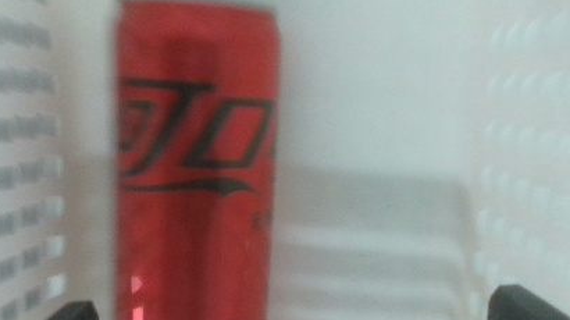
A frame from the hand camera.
Which is closest to the camera between the surface at [202, 88] and the surface at [313, 56]? Answer: surface at [202, 88]
How long would a straight line from the surface at [483, 196] to the surface at [202, 88] be in mm? Digits only. Answer: 110
Tell me how far into the scene the surface at [310, 178] sits, measured from the camera. Use mm. Digits only. Answer: 230
Is the surface at [440, 112] less than 130 mm away from where the picture was taken? Answer yes or no. Answer: No
Work out how far the surface at [313, 56] is from the surface at [378, 14]. Use mm. Digits only. Answer: 26
the depth at the surface at [310, 226] in mm? Digits only. Answer: 234
